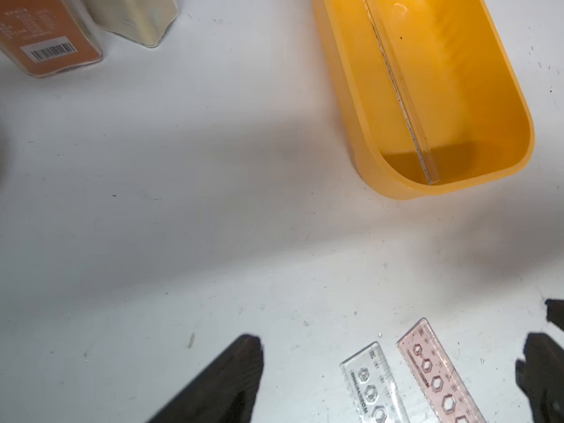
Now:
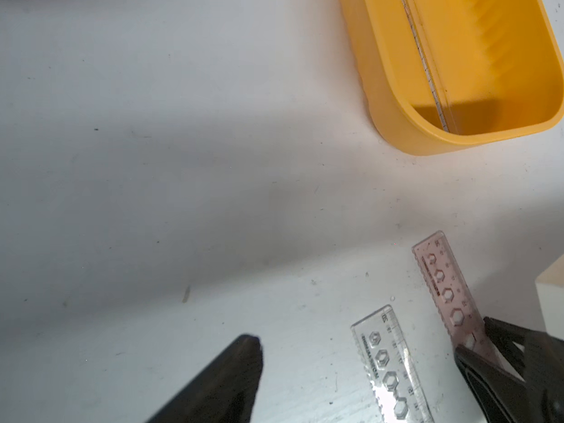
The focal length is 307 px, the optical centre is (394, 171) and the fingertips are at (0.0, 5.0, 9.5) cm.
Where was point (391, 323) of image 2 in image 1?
[378, 359]
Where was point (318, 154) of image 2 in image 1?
[308, 203]
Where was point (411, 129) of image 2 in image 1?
[389, 178]
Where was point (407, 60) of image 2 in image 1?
[386, 113]
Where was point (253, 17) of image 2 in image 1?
[250, 85]
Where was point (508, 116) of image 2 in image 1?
[484, 158]
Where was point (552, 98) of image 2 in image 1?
[520, 142]
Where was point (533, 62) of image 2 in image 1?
[503, 108]
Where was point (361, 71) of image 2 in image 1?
[346, 124]
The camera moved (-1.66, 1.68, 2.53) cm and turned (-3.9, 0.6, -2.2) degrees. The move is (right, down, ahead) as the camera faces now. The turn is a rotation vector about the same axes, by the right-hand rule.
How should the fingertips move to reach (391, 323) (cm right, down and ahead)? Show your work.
In image 1: (378, 359)
Lens distortion: small
With the camera's turn undone = (378, 359) rotated by (3.9, -0.6, 2.2) degrees = (369, 331)
Disparity in x = 369 − 391 = -22 px
Pixels from centre = 369 − 394 = -25 px
Depth = (focal length × move right − pixels from centre × move ahead) ÷ disparity = (307 × (-1.66) − (-25) × 2.53) ÷ (-22) = (-509.62 − (-63.25)) ÷ (-22) = -446.37 ÷ (-22) = 20.3 cm
Right of the camera ≈ -0.2 cm
Down from the camera ≈ 9.4 cm
Offset = (right, down, depth) − fingertips = (-0.2, 9.4, 20.3) − (0.0, 5.0, 9.5) = (-0.2, 4.4, 10.8) cm
Between the fingers? no
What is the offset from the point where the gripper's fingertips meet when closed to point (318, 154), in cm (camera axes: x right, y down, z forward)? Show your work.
In image 1: (308, 203)
Lens distortion: small, but non-square pixels can throw off triangulation
Estimated depth ≈ 22.1 cm
Right of the camera = (x − centre x) × depth ÷ focal length = (318 − 394) × 22.1 ÷ 307 = -5.5 cm
Down from the camera = (y − centre y) × depth ÷ focal length = (154 − 171) × 22.1 ÷ 307 = -1.2 cm
Offset = (right, down, depth) − fingertips = (-5.5, -1.2, 22.1) − (0.0, 5.0, 9.5) = (-5.5, -6.2, 12.6) cm
Between the fingers? no
